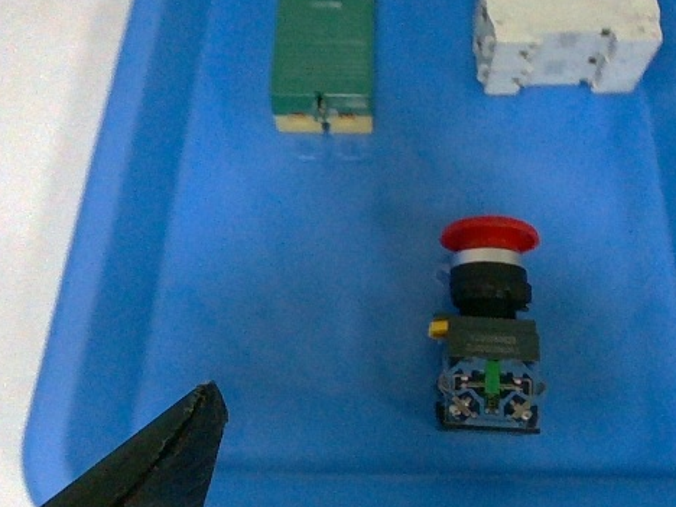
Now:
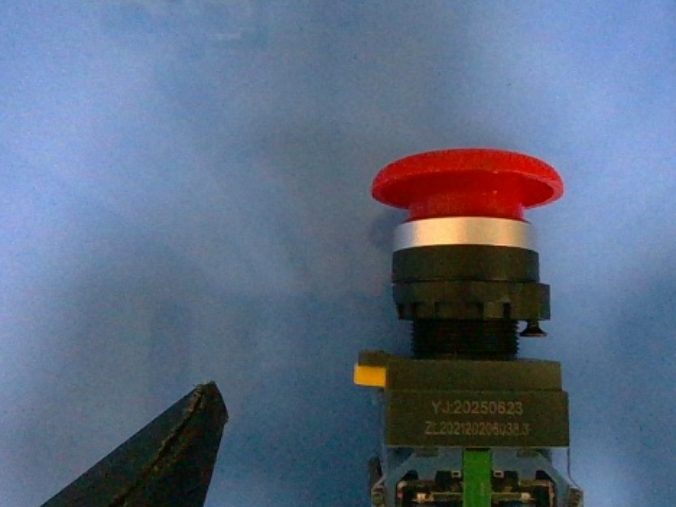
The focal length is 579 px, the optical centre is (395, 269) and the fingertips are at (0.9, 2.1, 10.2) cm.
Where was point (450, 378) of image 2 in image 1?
[479, 325]
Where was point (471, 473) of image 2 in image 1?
[489, 372]
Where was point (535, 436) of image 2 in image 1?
[522, 355]
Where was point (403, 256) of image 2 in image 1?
[456, 268]
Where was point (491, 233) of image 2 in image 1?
[503, 256]
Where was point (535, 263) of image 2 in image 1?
[524, 274]
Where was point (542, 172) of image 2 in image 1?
[529, 230]
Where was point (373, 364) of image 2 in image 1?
[441, 319]
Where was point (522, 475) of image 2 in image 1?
[515, 375]
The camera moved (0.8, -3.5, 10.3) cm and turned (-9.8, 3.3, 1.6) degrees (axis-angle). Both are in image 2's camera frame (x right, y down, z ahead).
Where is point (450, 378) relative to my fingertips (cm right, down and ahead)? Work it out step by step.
Match in image 1: (479, 325)
Lens distortion: small
Corrected for the turn = (479, 325) rotated by (9.8, -3.3, -1.6) degrees = (445, 224)
Disparity in y = 224 - 378 = -154 px
Pixels from centre = 224 - 269 = -45 px
Depth = (focal length × move down - pixels from centre × move ahead) / disparity = (579 × (-3.5) - (-45) × 10.3) / (-154) = (-2026.5 - (-463.5)) / (-154) = -1563 / (-154) = 10.1 cm
Right of the camera = (x - centre x) × depth / focal length = (450 - 395) × 10.1 / 579 = 1.0 cm
Down from the camera = (y - centre y) × depth / focal length = (378 - 269) × 10.1 / 579 = 1.9 cm
Offset = (right, down, depth) - fingertips = (1.0, 1.9, 10.1) - (0.9, 2.1, 10.2) = (0.1, -0.2, -0.1) cm
Is that point where the fingertips would close? yes
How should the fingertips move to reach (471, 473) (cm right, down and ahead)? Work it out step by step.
Match in image 1: (489, 372)
Lens distortion: small
Corrected for the turn = (489, 372) rotated by (9.8, -3.3, -1.6) degrees = (455, 269)
Disparity in y = 269 - 473 = -204 px
Pixels from centre = 269 - 269 = 0 px
Depth = (focal length × move down - pixels from centre × move ahead) / disparity = (579 × (-3.5) - 0 × 10.3) / (-204) = (-2026.5 - 0) / (-204) = -2026.5 / (-204) = 9.9 cm
Right of the camera = (x - centre x) × depth / focal length = (471 - 395) × 9.9 / 579 = 1.3 cm
Down from the camera = (y - centre y) × depth / focal length = (473 - 269) × 9.9 / 579 = 3.5 cm
Offset = (right, down, depth) - fingertips = (1.3, 3.5, 9.9) - (0.9, 2.1, 10.2) = (0.4, 1.4, -0.3) cm
Is that point where the fingertips would close? maybe
